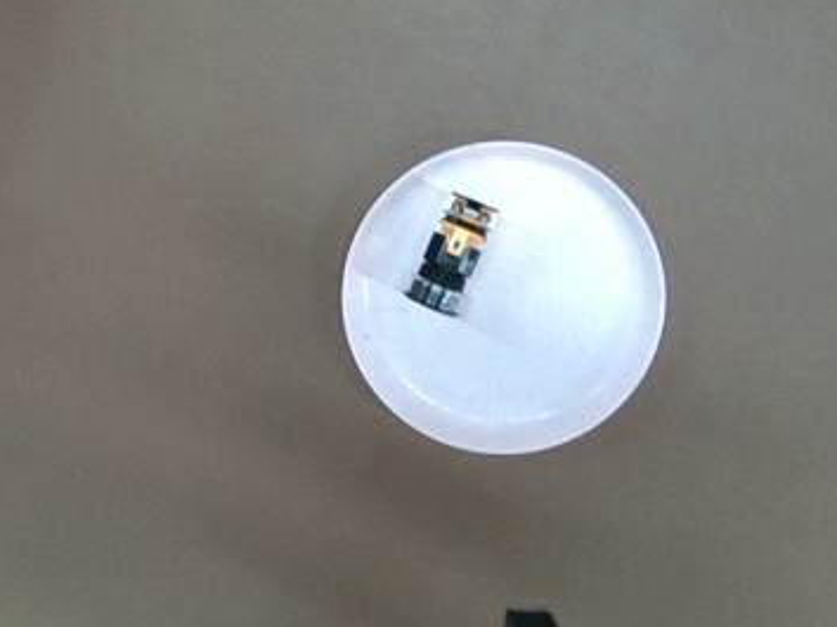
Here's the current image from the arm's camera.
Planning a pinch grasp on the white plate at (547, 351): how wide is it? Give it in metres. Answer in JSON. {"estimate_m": 0.185}
